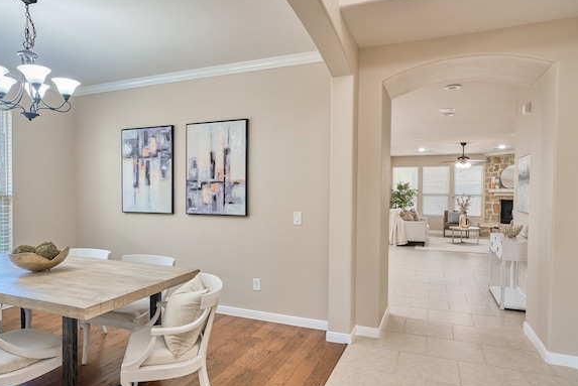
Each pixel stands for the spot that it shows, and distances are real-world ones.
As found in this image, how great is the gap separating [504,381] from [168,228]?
3.42m

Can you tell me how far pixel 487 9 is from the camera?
2.57 meters

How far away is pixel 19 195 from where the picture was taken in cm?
403

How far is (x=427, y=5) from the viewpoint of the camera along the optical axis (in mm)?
2528

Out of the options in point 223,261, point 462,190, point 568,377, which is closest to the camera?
point 568,377

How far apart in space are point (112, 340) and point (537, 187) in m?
3.86

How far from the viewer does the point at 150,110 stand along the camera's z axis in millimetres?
4229

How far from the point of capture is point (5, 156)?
3884 mm

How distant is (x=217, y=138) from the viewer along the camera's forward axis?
3852 mm

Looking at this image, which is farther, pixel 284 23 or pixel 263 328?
pixel 263 328

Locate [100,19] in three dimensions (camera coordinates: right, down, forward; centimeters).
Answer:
(-145, -133, 278)

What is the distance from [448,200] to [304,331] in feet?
31.8

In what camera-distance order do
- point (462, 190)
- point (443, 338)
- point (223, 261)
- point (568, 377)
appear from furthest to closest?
point (462, 190)
point (223, 261)
point (443, 338)
point (568, 377)

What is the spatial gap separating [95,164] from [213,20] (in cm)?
274

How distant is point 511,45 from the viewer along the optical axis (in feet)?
9.31

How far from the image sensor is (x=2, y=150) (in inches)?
152

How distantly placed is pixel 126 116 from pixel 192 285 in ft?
9.92

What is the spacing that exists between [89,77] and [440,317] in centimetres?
468

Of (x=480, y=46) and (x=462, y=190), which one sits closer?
(x=480, y=46)

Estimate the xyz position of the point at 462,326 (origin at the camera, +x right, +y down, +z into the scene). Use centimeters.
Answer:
(168, 130, 355)

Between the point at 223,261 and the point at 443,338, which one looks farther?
the point at 223,261

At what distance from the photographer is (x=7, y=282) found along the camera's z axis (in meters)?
2.06

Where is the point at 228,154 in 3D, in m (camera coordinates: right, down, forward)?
(-0.64, -0.40, 3.80)
